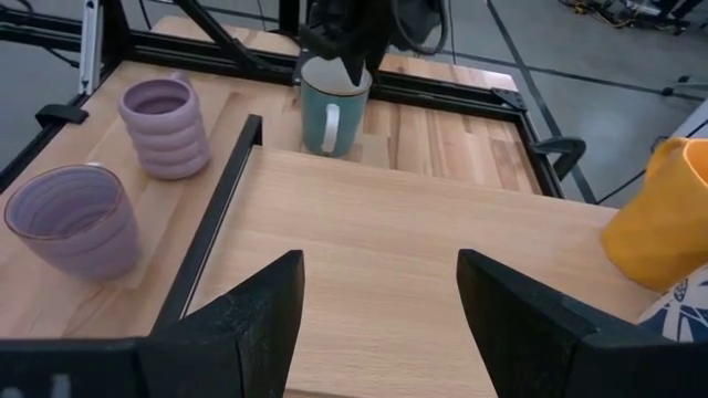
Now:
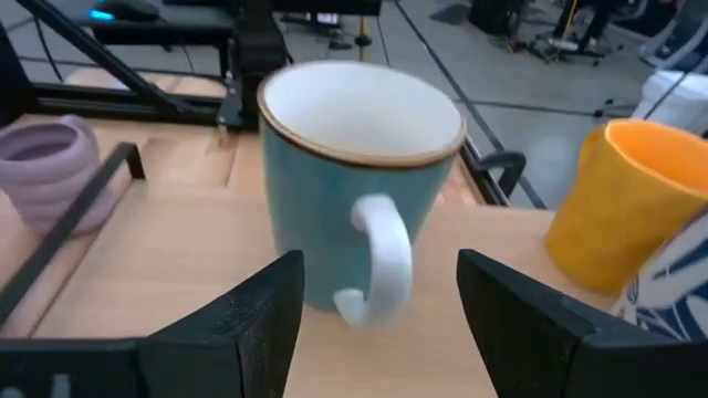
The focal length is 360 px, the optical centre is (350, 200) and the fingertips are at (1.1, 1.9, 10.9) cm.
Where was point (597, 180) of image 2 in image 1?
[664, 191]
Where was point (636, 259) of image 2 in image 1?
[691, 264]
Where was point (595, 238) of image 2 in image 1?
[652, 240]
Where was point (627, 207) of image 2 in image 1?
[691, 220]
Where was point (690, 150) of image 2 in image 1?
out of view
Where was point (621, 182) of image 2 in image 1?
[689, 199]
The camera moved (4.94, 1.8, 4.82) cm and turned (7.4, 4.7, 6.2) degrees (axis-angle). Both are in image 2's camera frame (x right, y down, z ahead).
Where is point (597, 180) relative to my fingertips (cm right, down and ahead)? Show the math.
In image 1: (664, 191)
Lens distortion: small
Without the rotation = (664, 191) rotated by (-7.4, -4.7, -6.2) degrees = (615, 206)
Shift in y = 206 − 180 = 26 px
Pixels from centre = 206 − 200 = 6 px
Depth = (focal length × move down − pixels from centre × move ahead) / shift = (360 × 1.8 − 6 × 4.82) / 26 = (648 − 28.92) / 26 = 619.08 / 26 = 23.8 cm
Right of the camera ≈ 16.6 cm
Down from the camera ≈ -1.3 cm
Offset = (right, down, depth) − fingertips = (16.6, -1.3, 23.8) − (1.1, 1.9, 10.9) = (15.5, -3.2, 12.9) cm
If I closed now, would that point be between the fingertips? no
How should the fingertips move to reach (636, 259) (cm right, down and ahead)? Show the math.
In image 1: (691, 264)
Lens distortion: small, but there's too little parallax to triangulate reliably
Depth ≈ 22.5 cm
Right of the camera ≈ 18.1 cm
Down from the camera ≈ 3.7 cm
Offset = (right, down, depth) − fingertips = (18.1, 3.7, 22.5) − (1.1, 1.9, 10.9) = (17.0, 1.8, 11.6) cm
If I closed now, would that point be between the fingertips? no
